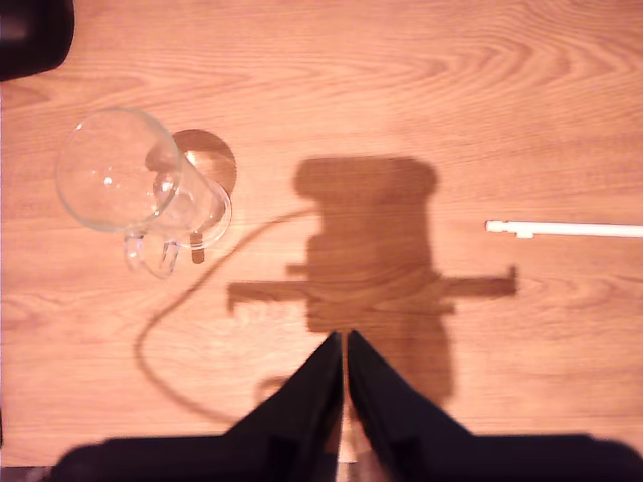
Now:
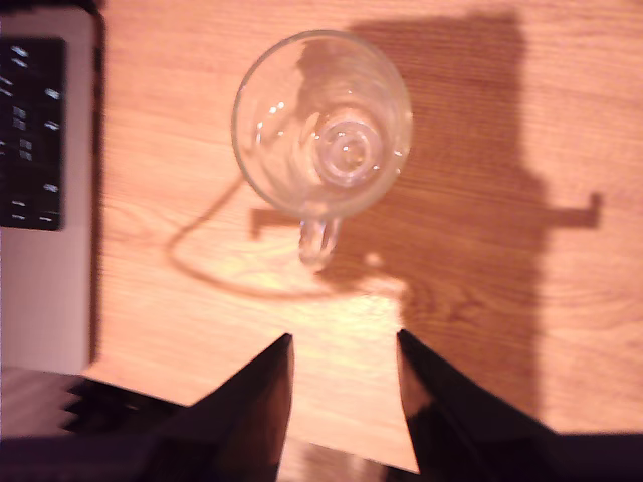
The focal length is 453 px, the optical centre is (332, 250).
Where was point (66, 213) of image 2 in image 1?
out of view
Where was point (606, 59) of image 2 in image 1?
[353, 108]
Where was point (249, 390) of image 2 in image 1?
on the gripper
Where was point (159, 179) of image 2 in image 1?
[38, 268]
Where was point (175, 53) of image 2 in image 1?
[40, 169]
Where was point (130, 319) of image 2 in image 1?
[27, 398]
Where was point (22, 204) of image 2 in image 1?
out of view
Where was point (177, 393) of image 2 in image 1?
hidden
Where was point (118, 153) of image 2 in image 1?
[1, 256]
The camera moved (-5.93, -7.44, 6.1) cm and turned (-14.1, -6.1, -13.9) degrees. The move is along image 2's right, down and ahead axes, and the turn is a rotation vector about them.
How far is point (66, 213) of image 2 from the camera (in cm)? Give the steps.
In image 1: out of view, so can't triangulate
Estimated depth ~ 28.3 cm
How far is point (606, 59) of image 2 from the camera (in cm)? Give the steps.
In image 1: (353, 108)
Lens distortion: small
Without the rotation = (353, 108) rotated by (14.1, 6.1, 13.9) degrees = (460, -13)
Parallax in x = 460 - 606 = -146 px
Pixels from centre = 460 - 332 = 128 px
Depth = (focal length * move right - pixels from centre * move ahead) / parallax = (453 * (-5.93) - 128 * 6.1) / (-146) = (-2686.29 - 780.8) / (-146) = -3467.09 / (-146) = 23.7 cm
